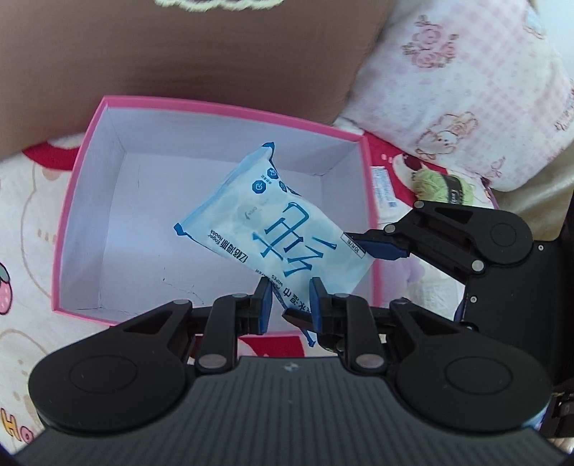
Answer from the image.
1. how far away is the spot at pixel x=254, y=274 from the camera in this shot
Depth: 30.0 cm.
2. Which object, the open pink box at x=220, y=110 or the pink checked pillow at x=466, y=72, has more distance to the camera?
The more distant is the pink checked pillow.
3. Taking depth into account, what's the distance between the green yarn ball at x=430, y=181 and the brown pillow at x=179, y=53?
Looks like 39.6 cm.
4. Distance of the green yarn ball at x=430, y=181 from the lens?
Maybe 38.7 cm.
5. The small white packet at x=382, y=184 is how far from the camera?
About 38.8 cm.
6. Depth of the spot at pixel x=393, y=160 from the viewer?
I'd estimate 43.5 cm.
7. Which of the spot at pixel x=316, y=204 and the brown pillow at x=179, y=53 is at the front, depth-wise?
Pretty sure it's the brown pillow at x=179, y=53.
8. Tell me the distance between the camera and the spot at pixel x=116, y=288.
Maybe 24.9 cm.
